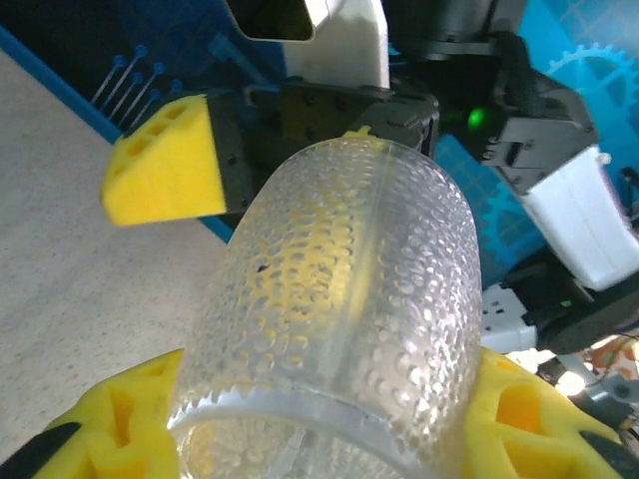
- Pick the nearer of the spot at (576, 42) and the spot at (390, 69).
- the spot at (390, 69)
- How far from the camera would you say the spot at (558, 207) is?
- 27.8 centimeters
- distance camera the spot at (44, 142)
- 52.3 centimeters
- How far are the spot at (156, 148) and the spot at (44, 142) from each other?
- 48.8 centimeters
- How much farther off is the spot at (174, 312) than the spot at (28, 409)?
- 17.8 centimeters
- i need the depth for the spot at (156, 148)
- 15.6 centimeters
